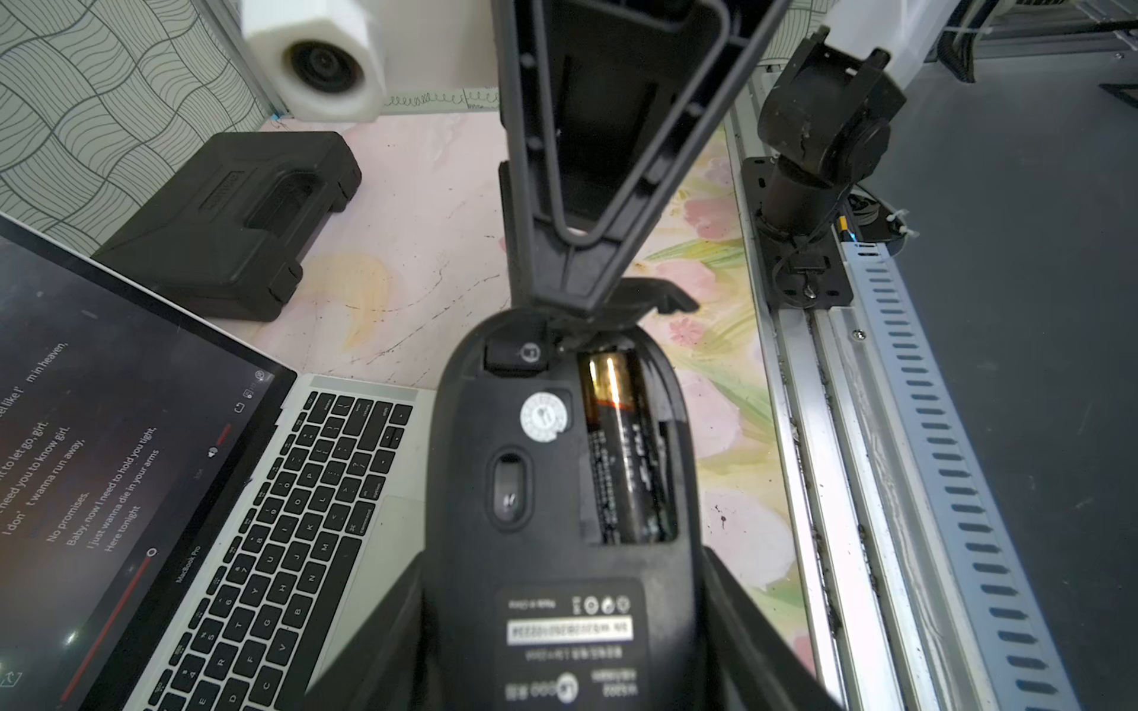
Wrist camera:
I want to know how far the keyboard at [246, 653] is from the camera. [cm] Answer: 26.1 cm
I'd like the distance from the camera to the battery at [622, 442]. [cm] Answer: 8.5 cm
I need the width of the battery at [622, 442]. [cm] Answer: 1.4 cm
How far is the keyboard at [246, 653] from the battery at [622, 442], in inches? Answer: 12.9 in
